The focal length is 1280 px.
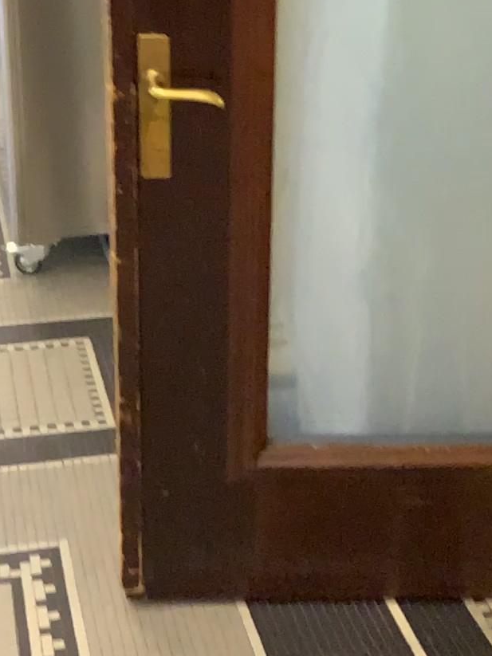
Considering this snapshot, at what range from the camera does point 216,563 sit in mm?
2413

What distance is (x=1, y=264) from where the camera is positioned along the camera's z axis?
12.7 ft

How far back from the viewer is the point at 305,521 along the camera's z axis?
2389 mm

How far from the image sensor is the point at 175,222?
2.10m

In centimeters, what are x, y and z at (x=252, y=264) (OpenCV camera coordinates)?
(1, -11, 214)

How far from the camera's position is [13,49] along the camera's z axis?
3.50 m

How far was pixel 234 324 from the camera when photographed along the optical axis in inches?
85.9

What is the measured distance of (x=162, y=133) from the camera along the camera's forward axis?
2.02 m

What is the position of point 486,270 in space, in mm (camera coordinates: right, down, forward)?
(452, -109, 2417)

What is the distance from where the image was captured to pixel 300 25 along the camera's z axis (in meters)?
2.58

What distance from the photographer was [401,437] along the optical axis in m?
2.57
